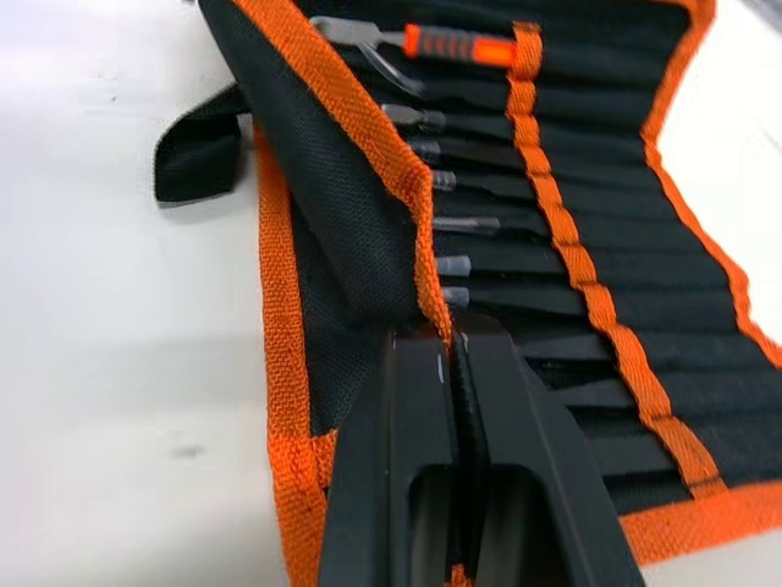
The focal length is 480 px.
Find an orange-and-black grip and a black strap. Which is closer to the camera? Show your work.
Orange-and-black grip: pixel (424, 42), depth: about 17.4 cm
Black strap: pixel (197, 155), depth: about 13.6 cm
Compare the depths: 13.6 < 17.4
Closer to the camera: black strap
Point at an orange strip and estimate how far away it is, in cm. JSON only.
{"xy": [699, 471], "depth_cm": 12.0}
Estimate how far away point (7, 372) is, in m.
0.099
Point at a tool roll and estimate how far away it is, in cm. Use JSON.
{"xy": [457, 155], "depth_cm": 16.6}
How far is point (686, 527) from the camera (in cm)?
11.1
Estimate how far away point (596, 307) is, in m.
0.147
